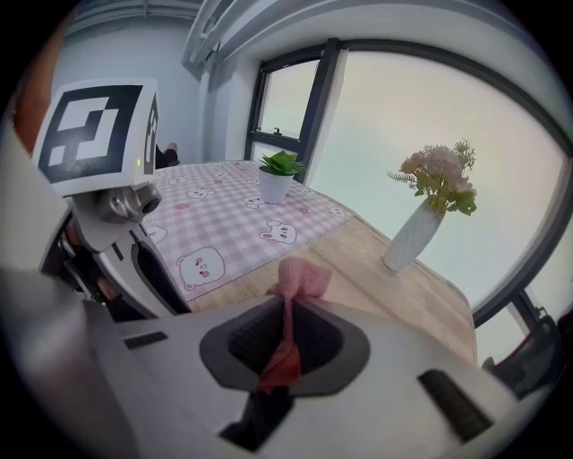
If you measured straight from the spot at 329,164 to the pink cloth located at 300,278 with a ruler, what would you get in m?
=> 1.064 m
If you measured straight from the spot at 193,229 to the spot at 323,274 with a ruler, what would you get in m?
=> 0.286 m
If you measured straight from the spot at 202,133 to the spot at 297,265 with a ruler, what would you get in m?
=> 2.626 m
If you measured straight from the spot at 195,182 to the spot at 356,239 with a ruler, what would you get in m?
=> 0.607 m
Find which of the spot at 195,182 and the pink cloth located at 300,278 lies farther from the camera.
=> The spot at 195,182
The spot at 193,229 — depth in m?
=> 0.265 m
